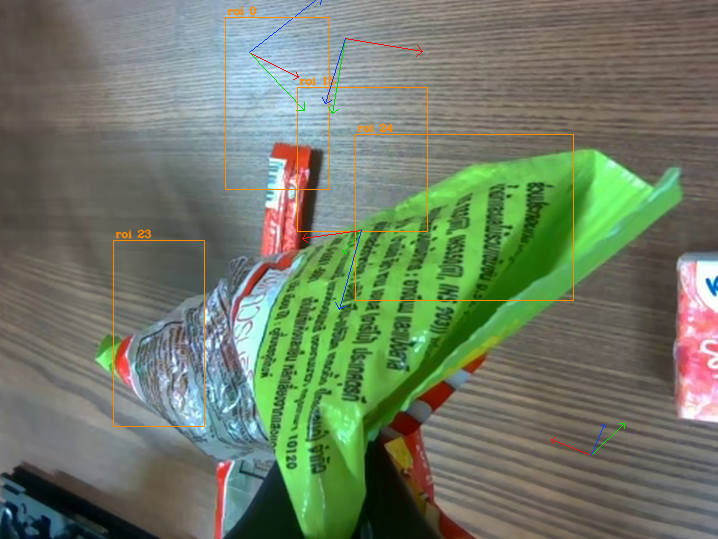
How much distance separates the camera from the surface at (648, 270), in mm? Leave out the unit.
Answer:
244
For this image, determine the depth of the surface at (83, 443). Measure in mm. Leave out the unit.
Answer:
450
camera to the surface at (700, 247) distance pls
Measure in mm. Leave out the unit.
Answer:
234
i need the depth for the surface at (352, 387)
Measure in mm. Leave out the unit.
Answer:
78
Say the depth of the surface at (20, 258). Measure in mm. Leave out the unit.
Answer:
456
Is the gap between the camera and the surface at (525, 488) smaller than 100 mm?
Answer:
no
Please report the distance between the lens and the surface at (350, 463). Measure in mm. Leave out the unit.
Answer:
72
